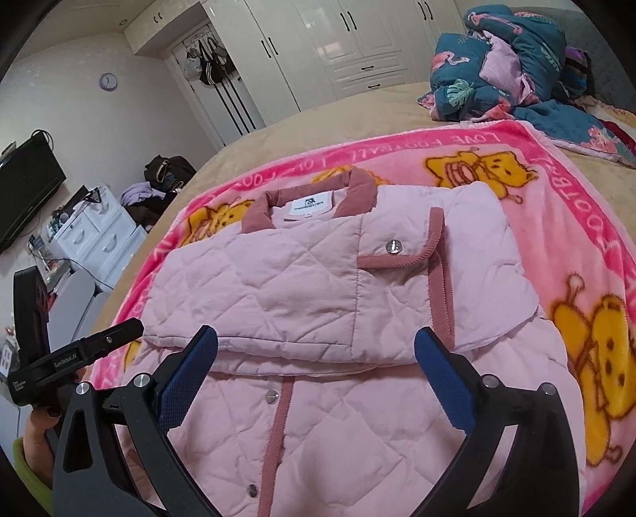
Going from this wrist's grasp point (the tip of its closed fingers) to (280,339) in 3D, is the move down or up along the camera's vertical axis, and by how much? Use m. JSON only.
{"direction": "down", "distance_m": 0.030}

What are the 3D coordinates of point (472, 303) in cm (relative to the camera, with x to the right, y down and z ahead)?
(12.6, 3.4, 16.6)

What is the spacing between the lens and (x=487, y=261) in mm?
180

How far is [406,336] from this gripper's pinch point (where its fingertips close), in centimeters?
7.6

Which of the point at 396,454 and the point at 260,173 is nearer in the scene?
the point at 396,454

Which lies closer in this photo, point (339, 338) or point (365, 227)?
point (339, 338)

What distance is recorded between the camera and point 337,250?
0.744ft

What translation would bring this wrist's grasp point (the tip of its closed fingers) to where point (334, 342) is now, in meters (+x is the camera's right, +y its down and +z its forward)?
(0.013, 0.027, 0.054)

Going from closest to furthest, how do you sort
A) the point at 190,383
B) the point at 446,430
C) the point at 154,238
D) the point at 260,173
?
the point at 190,383 → the point at 446,430 → the point at 260,173 → the point at 154,238

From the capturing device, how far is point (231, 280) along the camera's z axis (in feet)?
0.84

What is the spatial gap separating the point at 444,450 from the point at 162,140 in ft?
9.70

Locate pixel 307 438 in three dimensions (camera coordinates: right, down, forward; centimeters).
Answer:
(-0.8, 14.4, 16.0)

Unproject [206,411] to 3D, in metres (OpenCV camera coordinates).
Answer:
(-0.116, 0.158, 0.203)

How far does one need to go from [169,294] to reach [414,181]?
17.22 inches

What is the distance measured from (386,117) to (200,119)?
298.3 cm

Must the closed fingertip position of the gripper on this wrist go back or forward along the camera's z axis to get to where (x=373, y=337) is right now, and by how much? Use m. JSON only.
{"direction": "forward", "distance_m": 0.046}

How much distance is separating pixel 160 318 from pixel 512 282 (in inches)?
16.03

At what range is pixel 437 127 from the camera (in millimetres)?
563

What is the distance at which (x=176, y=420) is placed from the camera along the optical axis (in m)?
0.06

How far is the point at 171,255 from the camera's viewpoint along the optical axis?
388 millimetres

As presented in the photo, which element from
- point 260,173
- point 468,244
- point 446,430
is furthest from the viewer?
point 260,173

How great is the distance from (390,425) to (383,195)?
297mm

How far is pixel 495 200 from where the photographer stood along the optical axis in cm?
22.3

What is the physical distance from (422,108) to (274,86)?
1.84 metres

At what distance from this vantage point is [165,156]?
2.05 m

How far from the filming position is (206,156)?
277.5cm

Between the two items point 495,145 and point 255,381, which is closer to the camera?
point 255,381
